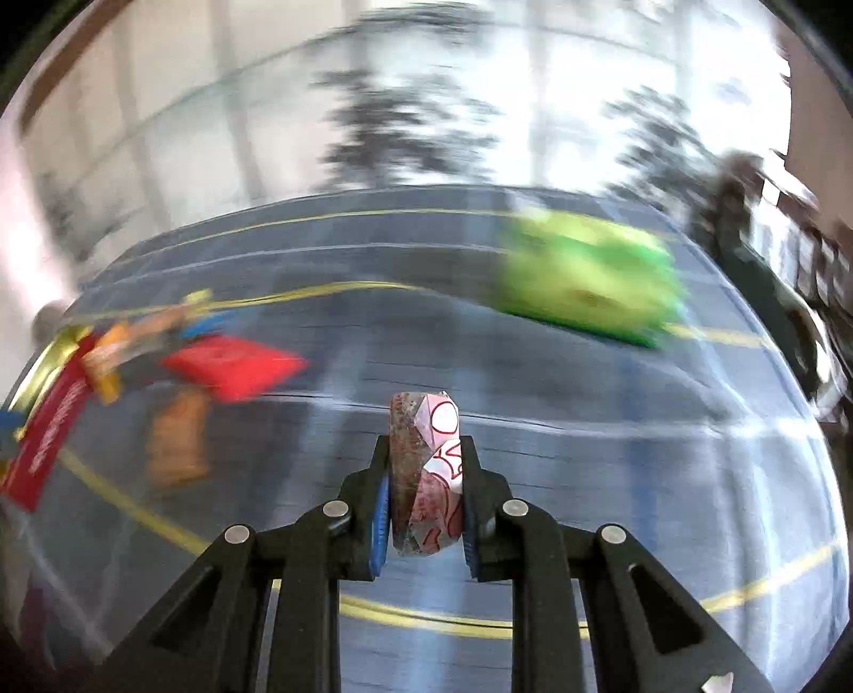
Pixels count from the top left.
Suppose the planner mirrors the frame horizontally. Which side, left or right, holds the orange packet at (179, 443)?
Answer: right
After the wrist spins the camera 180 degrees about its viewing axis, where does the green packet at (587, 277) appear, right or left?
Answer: left
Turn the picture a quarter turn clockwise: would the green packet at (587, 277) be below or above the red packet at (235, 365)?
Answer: below
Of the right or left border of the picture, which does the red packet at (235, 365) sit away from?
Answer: right
